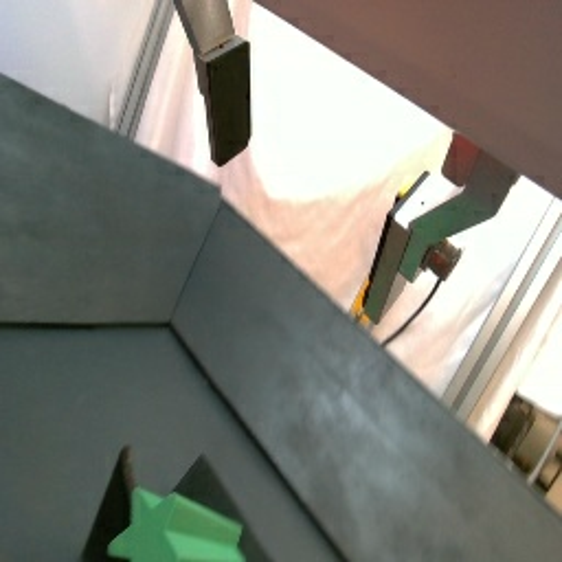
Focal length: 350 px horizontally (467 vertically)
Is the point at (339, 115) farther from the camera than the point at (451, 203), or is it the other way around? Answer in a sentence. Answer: Checking the point at (339, 115) against the point at (451, 203), the farther from the camera turns out to be the point at (339, 115).
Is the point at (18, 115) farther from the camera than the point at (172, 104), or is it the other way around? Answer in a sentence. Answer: Checking the point at (18, 115) against the point at (172, 104), the farther from the camera turns out to be the point at (172, 104).
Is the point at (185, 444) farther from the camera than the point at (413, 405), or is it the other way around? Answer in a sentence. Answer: Checking the point at (185, 444) against the point at (413, 405), the farther from the camera turns out to be the point at (413, 405).
